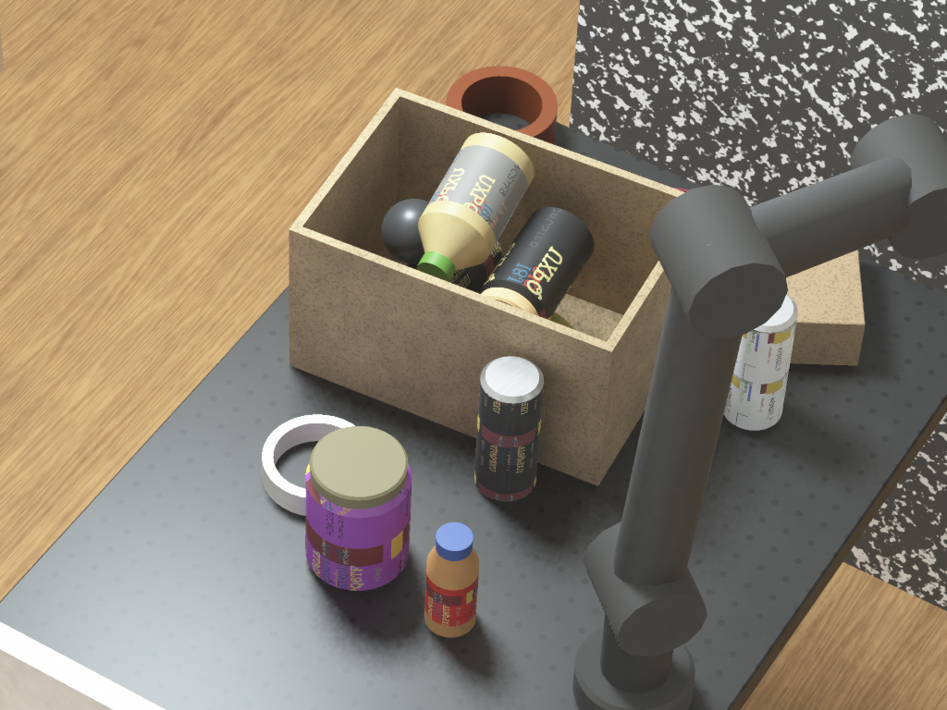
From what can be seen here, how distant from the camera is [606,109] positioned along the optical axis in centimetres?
347.9

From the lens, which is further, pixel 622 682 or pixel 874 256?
pixel 874 256

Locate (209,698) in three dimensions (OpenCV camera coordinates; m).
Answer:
(-0.213, 0.278, 2.697)

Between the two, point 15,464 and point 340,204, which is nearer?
point 340,204

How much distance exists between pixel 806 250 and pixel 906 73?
0.879 meters

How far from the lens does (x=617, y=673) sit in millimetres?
2663

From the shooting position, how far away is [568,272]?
286.2 cm

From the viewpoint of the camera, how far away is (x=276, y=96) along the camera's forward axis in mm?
4224

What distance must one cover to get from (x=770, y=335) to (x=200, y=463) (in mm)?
500

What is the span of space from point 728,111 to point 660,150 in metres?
0.115

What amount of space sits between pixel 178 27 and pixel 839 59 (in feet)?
4.234

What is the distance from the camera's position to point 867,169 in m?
2.451

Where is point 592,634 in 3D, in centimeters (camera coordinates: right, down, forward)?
(9.7, 22.7, 271.4)

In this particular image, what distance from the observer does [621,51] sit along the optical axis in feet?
11.191

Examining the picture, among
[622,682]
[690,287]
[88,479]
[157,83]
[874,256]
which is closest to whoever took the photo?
[690,287]

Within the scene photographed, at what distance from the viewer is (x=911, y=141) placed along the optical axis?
247.9 centimetres

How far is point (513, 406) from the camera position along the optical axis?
2754 mm
